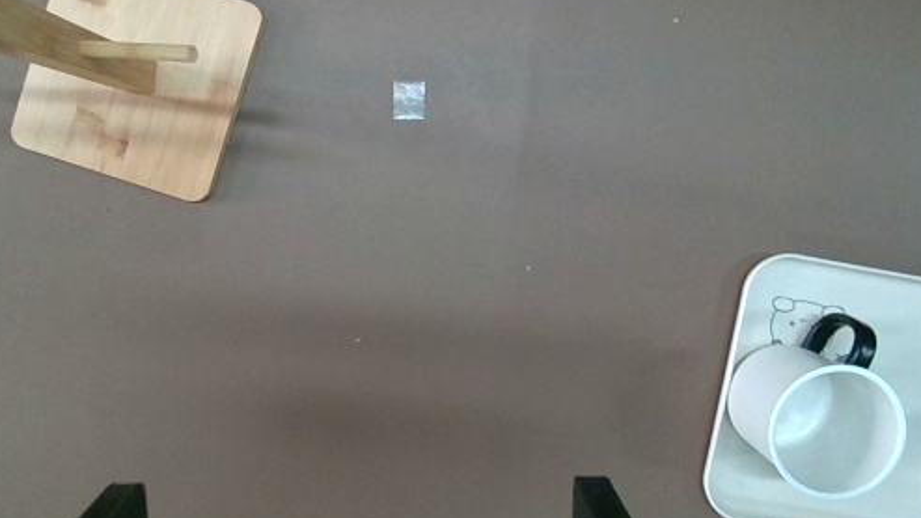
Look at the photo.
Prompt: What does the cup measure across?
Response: 0.095 m

